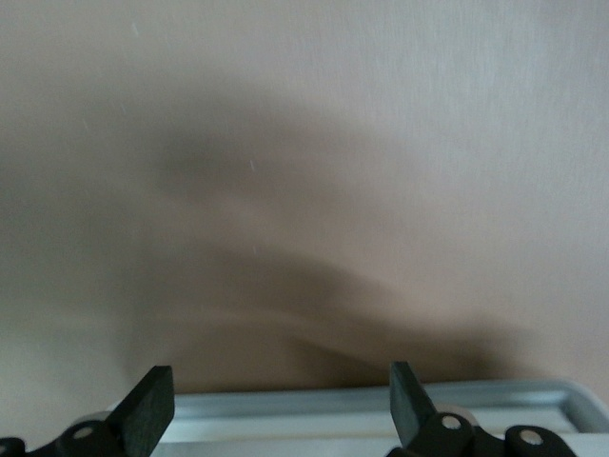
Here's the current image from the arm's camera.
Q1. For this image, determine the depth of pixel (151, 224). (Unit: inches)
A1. 7.9

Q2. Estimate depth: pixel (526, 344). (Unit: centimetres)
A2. 20.4

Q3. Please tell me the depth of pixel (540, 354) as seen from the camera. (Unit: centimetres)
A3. 20.6

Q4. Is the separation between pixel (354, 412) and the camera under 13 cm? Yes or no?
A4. No.

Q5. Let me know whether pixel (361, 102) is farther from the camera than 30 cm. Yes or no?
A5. No.

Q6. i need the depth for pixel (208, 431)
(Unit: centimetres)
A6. 21.4

